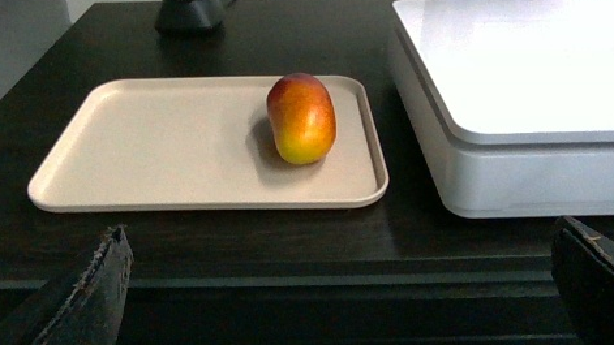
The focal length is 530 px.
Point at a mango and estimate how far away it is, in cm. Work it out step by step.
Location: (300, 108)
Opposite edges: (271, 125), (333, 110)
Apparent span = √((333 − 271)² + (125 − 110)²) = 64 px
Actual span ≈ 5.6 cm
Distance = focal length × actual span ÷ apparent span = 530 × 5.6 ÷ 64 = 46.4 cm
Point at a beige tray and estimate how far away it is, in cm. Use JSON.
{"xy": [146, 143], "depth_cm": 50.9}
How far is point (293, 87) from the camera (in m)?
0.481
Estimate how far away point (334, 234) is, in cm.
40.1
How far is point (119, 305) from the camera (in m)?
0.088
